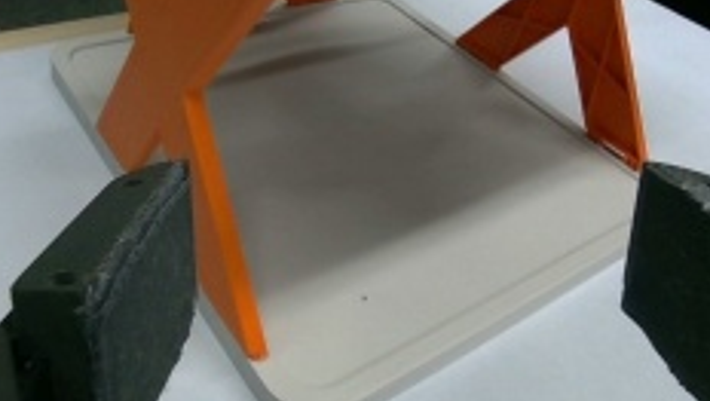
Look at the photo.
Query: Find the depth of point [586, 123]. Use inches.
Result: 14.7 inches
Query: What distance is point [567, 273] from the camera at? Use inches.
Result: 11.4 inches
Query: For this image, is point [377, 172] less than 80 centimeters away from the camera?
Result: yes
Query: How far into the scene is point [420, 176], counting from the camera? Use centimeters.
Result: 32.8 centimeters
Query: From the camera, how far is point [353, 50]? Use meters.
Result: 0.408 meters
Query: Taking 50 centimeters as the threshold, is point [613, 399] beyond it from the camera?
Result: no
